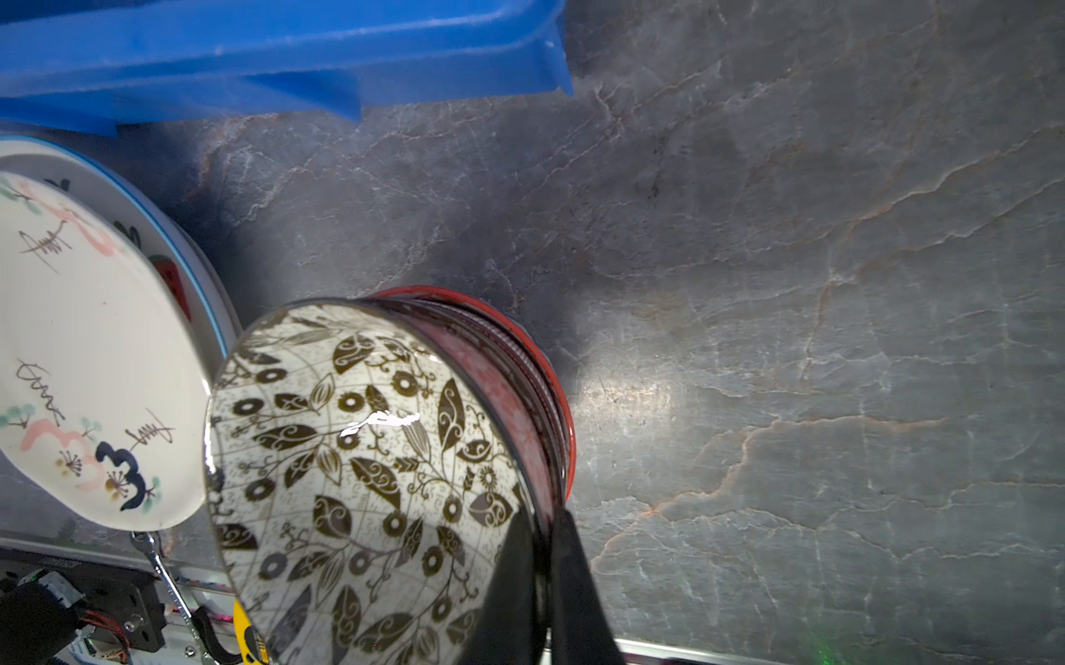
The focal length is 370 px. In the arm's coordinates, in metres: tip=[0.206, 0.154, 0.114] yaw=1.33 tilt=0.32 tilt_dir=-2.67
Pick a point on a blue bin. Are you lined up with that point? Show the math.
Blue bin: pixel (101, 63)
Going straight down, the gripper lands at: (577, 377)
Error right in the picture ≈ -0.115 m
Error up in the picture ≈ 0.110 m
Picture right, in the arm's axes = (cos(yaw), sin(yaw)) = (cos(1.33), sin(1.33)) = (0.238, 0.971)
Picture up, in the arm's axes = (-sin(yaw), cos(yaw)) = (-0.971, 0.238)
Move = error right × picture right + error up × picture up = -0.115 × (0.238, 0.971) + 0.110 × (-0.971, 0.238) = (-0.134, -0.085) m
Target = tip + move = (0.206, 0.154) + (-0.134, -0.085) = (0.072, 0.069) m
Distance to move = √((-0.134)² + (-0.085)²) = 0.159 m
Lined up (within 0.02 m)? 0.159 ≥ 0.02, so no
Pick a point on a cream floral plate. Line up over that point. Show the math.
Cream floral plate: pixel (105, 386)
Going straight down, the gripper lands at: (577, 377)
Error right in the picture ≈ -0.283 m
Error up in the picture ≈ -0.017 m
Picture right, in the arm's axes = (cos(yaw), sin(yaw)) = (cos(1.33), sin(1.33)) = (0.238, 0.971)
Picture up, in the arm's axes = (-sin(yaw), cos(yaw)) = (-0.971, 0.238)
Move = error right × picture right + error up × picture up = -0.283 × (0.238, 0.971) + (-0.017) × (-0.971, 0.238) = (-0.051, -0.279) m
Target = tip + move = (0.206, 0.154) + (-0.051, -0.279) = (0.155, -0.125) m
Distance to move = √((-0.051)² + (-0.279)²) = 0.284 m
Lined up to begin with (within 0.02 m)? 0.284 ≥ 0.02, so no
